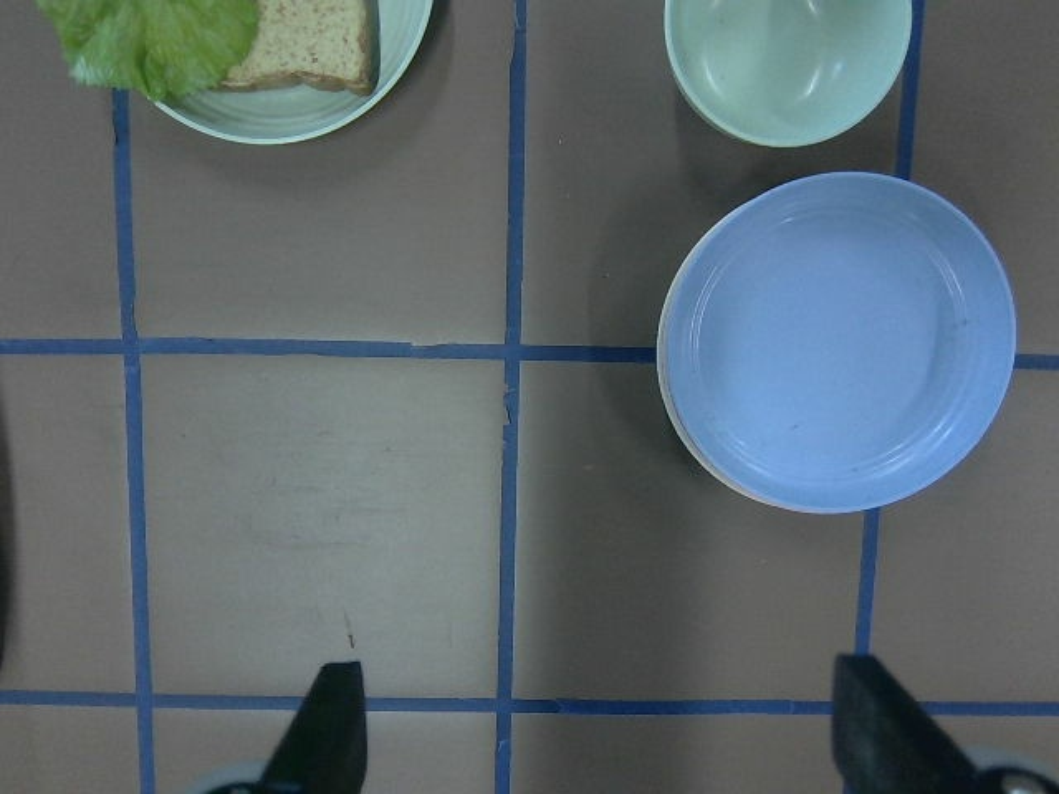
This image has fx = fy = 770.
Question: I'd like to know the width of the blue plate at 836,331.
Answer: Best guess: 8.5 in.

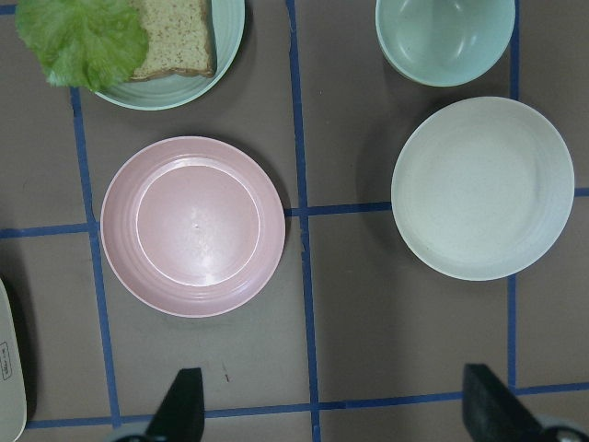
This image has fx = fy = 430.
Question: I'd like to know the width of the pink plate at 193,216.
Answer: Best guess: 8.0 in.

